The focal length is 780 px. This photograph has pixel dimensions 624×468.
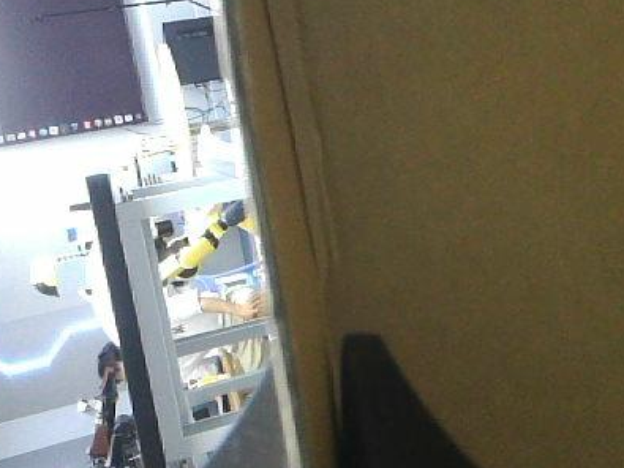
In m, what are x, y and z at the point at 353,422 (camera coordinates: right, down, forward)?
(0.005, 0.023, 0.096)

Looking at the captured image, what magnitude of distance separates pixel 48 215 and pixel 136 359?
10.526 ft

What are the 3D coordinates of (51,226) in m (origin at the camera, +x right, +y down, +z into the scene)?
(-1.549, -0.046, 4.691)

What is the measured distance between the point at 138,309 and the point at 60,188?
10.472 feet

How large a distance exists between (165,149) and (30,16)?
1.220m

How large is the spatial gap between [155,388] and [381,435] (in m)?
1.714

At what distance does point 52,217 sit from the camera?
4682 millimetres

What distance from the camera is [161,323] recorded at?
5.657 feet

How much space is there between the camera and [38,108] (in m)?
4.482

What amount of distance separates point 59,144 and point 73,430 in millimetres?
1769

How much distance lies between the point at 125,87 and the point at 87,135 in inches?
14.38

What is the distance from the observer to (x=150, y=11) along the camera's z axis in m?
4.516

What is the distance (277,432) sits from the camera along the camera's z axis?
0.090 metres

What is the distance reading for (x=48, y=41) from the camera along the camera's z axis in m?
4.417

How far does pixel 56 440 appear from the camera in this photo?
492.2 centimetres

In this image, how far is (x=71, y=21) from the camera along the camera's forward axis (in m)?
4.422

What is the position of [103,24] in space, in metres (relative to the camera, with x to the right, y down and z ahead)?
(-1.197, -1.206, 4.459)

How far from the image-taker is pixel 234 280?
3.694 meters
